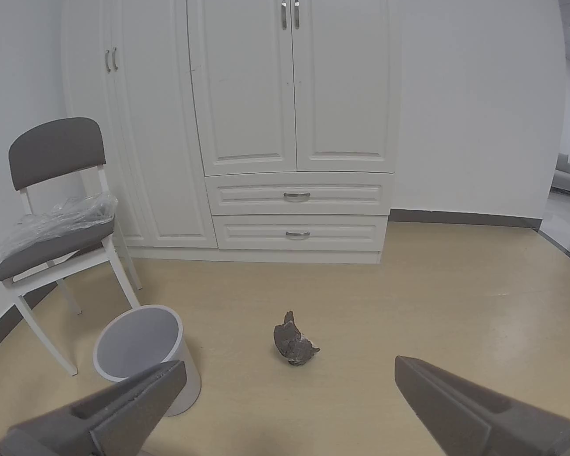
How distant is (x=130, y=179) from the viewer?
3.290 feet

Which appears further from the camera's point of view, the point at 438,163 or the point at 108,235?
the point at 438,163

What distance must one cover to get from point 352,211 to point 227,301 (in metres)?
0.641

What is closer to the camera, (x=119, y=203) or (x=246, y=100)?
(x=246, y=100)

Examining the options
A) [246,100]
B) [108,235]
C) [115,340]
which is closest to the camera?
[115,340]

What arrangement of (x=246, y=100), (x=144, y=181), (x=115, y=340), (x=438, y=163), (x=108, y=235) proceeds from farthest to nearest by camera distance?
(x=438, y=163), (x=144, y=181), (x=246, y=100), (x=108, y=235), (x=115, y=340)

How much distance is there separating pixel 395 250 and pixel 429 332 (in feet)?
1.888

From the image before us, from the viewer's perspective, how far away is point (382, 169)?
2.834ft

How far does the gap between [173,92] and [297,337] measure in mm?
1018

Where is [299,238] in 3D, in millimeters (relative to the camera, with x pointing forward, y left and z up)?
(1043, -68, -46)

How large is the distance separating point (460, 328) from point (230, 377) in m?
0.819

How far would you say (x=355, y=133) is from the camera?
0.826m

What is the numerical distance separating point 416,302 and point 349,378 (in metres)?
0.448

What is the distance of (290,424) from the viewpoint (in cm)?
44.5

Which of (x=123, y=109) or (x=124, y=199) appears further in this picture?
(x=124, y=199)

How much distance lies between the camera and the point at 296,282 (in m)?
0.980

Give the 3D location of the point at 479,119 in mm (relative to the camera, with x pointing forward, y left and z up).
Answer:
(1144, -1263, 741)

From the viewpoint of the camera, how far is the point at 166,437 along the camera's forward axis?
39.7 cm

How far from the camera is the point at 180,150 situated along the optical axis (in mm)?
921

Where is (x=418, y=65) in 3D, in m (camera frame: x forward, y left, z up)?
(1.093, -0.790, 0.991)

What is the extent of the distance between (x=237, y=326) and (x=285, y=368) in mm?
245

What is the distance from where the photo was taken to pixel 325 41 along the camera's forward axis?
2.274ft

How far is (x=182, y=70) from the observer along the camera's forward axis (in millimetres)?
775
